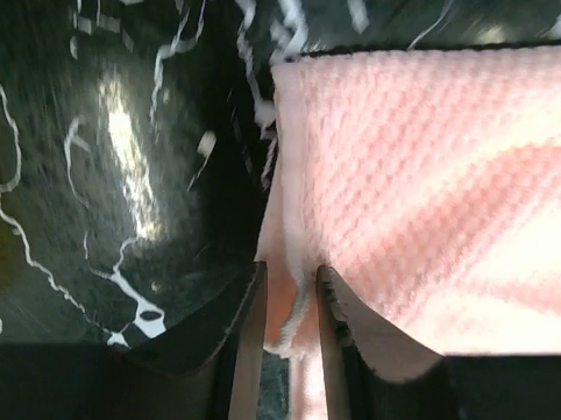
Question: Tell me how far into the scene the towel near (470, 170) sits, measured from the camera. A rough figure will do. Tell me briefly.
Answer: The scene depth at the towel near (470, 170) is 144 mm.

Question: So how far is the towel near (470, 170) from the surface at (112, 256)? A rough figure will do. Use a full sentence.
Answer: The towel near (470, 170) and the surface at (112, 256) sit about 121 mm from each other.

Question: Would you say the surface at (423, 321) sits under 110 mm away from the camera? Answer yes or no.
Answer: No.

